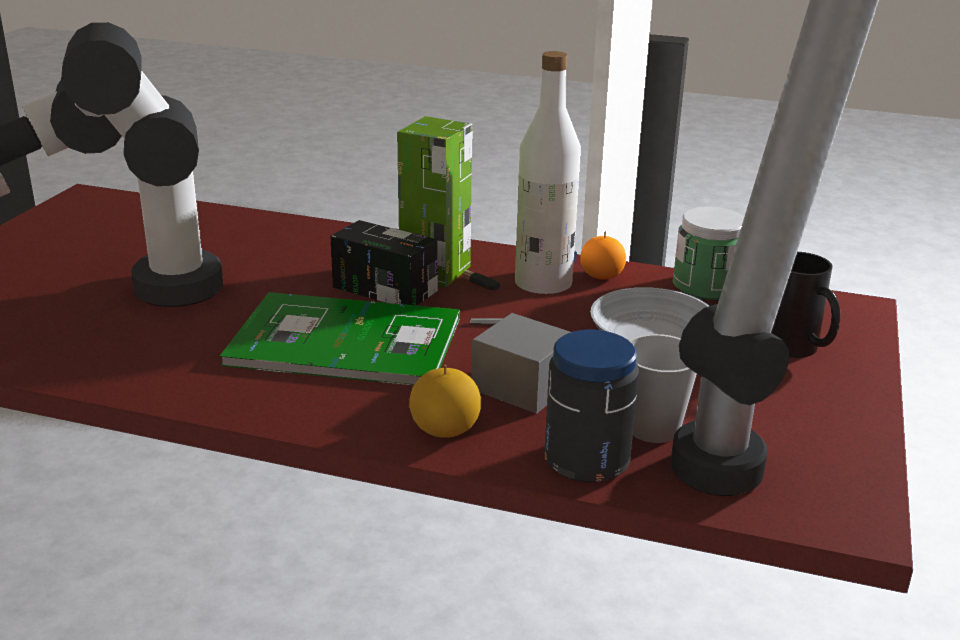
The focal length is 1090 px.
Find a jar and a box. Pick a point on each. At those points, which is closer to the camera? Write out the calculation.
Jar: at (591, 405), depth ≈ 100.2 cm
Box: at (515, 361), depth ≈ 114.4 cm
Depths: 100.2 < 114.4
Closer to the camera: jar
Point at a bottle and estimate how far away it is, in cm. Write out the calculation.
Location: (548, 188)
Edge pixels: (541, 293), (556, 51)
Apparent size = √((556 − 541)² + (293 − 51)²) = 242 px
Physical size ≈ 30.7 cm
Depth = focal length × physical size / apparent size = 1090 × 30.7 / 242 = 138.3 cm
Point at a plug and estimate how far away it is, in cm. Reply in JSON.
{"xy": [481, 280], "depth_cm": 142.1}
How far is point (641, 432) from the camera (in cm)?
111.1
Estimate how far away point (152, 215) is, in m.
1.33
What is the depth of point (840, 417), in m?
1.16
